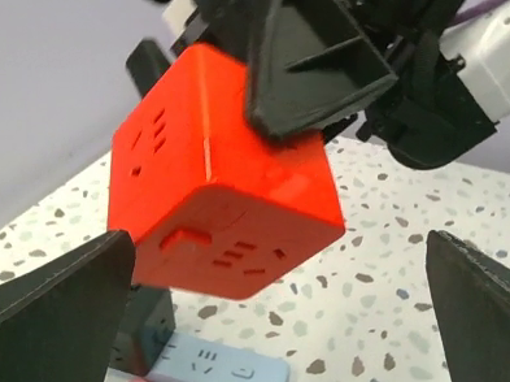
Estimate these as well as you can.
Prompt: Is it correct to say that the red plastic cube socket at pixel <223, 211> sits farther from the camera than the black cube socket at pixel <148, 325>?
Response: no

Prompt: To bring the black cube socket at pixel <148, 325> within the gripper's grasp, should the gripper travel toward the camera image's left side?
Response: yes

